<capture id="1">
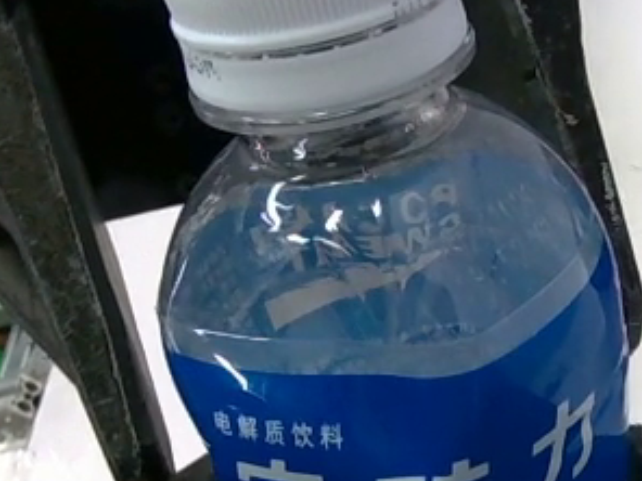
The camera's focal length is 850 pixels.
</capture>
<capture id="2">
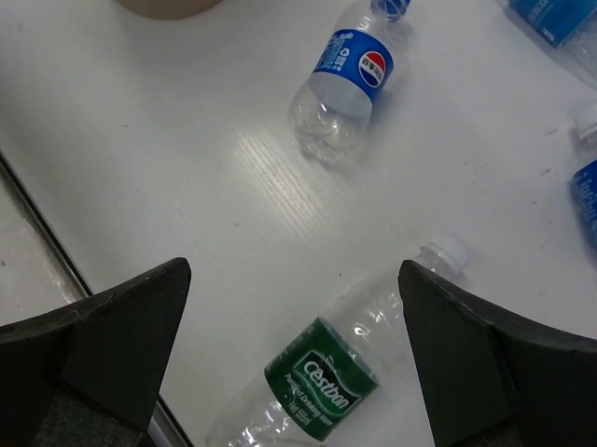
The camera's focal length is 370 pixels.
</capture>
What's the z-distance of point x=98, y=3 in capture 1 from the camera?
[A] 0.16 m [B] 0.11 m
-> A
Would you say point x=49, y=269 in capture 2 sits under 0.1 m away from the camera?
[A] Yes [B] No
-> B
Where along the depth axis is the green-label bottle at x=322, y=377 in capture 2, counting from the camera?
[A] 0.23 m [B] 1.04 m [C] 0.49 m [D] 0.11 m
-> A
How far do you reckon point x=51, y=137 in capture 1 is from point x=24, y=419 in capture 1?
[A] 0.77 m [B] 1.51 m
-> A
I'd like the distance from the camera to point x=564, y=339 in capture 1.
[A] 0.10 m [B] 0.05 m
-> A
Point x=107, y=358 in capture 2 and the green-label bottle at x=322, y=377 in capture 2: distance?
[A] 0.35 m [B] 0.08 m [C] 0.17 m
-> C
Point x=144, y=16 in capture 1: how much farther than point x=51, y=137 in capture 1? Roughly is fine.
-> 0.04 m
